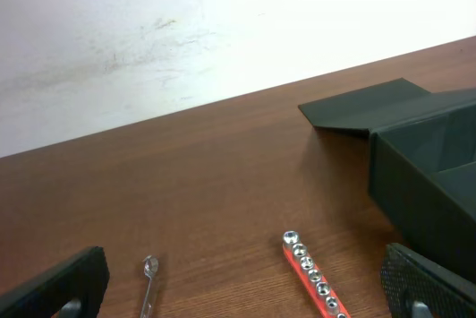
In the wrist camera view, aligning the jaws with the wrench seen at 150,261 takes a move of 0.097 m left and 0.155 m down.
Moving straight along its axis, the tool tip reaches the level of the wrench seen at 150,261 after 0.150 m.
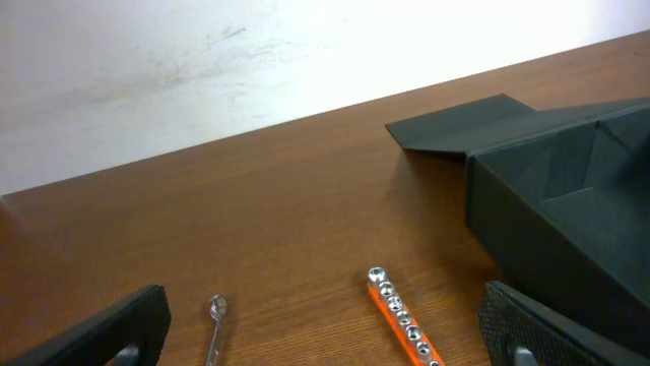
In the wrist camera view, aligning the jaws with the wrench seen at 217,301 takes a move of 0.097 m left and 0.155 m down.
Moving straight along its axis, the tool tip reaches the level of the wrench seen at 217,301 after 0.150 m.
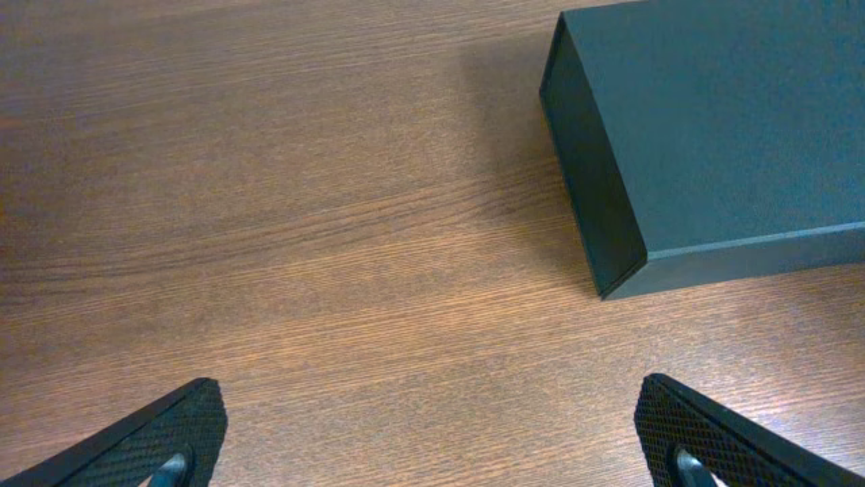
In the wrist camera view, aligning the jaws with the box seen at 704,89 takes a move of 0.166 m right and 0.040 m up.
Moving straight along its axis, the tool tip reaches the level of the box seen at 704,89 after 0.209 m.
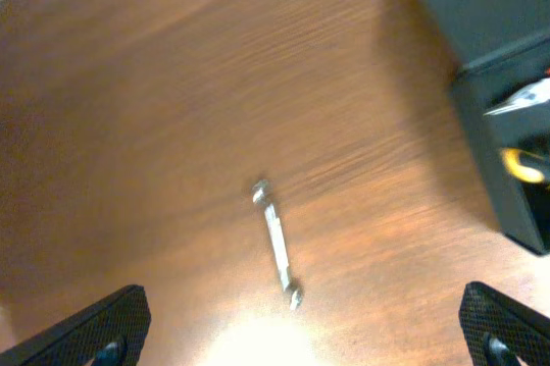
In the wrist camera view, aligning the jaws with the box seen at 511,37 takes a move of 0.178 m right and 0.062 m up.
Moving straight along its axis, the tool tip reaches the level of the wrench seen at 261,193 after 0.306 m.
